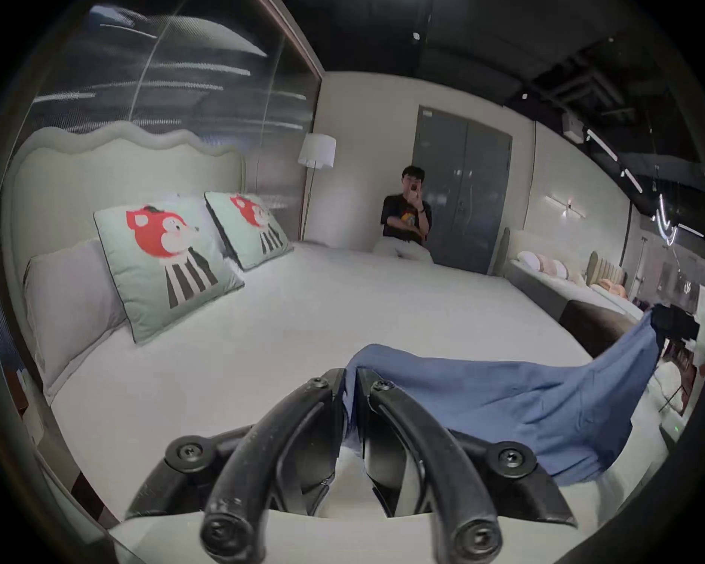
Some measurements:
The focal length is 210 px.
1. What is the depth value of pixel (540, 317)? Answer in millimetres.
Maybe 748 millimetres.
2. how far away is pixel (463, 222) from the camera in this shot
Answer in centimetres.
261.8 centimetres from the camera.
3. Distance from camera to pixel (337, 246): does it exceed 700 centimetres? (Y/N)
N
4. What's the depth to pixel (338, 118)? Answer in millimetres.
Its depth is about 2306 millimetres.
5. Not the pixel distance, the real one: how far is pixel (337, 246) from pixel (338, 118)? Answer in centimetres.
180.2 centimetres or so.
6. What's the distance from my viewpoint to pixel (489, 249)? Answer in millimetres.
Around 2685 millimetres.
